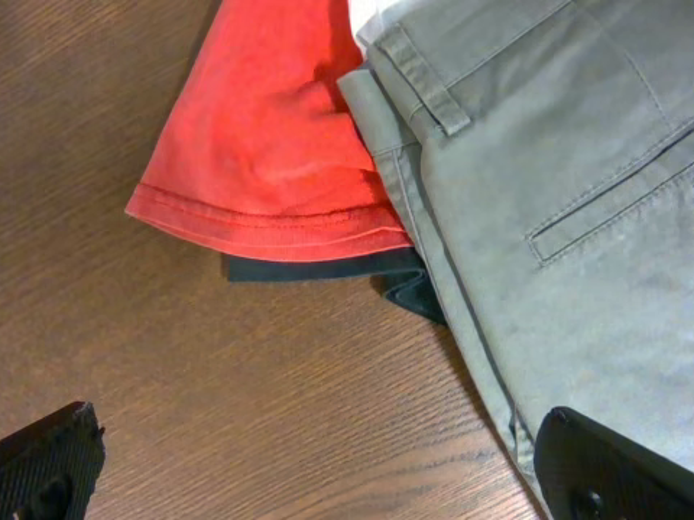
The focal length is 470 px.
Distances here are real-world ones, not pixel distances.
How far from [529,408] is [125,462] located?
19.0 centimetres

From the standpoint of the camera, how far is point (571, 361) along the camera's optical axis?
0.205 metres

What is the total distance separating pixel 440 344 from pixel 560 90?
0.396 feet

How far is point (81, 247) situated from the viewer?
0.726ft

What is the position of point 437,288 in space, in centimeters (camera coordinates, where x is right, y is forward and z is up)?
(3.9, 20.7, -1.2)

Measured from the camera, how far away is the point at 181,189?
217mm

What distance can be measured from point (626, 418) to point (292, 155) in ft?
0.611

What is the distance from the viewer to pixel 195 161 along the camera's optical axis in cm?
21.5

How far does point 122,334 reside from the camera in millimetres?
221

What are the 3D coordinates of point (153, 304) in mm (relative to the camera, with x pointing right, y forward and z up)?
(-94, 222, -21)

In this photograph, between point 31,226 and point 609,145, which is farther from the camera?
point 31,226

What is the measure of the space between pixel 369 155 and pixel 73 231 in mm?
148

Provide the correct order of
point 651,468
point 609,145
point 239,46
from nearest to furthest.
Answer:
point 651,468
point 609,145
point 239,46

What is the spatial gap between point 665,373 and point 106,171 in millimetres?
270

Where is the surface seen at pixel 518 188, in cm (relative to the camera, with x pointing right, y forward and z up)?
(6.9, 19.3, 2.9)

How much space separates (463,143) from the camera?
0.624 ft

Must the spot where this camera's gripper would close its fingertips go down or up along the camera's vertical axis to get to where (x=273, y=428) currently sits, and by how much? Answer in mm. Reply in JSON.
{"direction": "down", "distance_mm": 46}

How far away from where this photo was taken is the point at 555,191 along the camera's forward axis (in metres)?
0.193

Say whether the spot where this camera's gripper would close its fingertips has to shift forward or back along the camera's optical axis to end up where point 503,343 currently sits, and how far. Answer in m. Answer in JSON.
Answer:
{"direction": "forward", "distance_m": 0.108}

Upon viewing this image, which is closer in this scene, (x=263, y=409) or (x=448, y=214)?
(x=448, y=214)

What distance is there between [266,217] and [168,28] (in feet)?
0.353

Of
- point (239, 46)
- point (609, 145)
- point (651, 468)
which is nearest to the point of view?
point (651, 468)

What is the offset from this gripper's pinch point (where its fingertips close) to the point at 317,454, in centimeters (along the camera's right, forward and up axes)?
(-0.8, 12.9, -5.9)

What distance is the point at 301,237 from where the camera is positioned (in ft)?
0.713

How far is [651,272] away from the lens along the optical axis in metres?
0.197

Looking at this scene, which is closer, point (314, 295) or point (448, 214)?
point (448, 214)

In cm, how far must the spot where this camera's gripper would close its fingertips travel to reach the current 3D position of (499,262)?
12.7
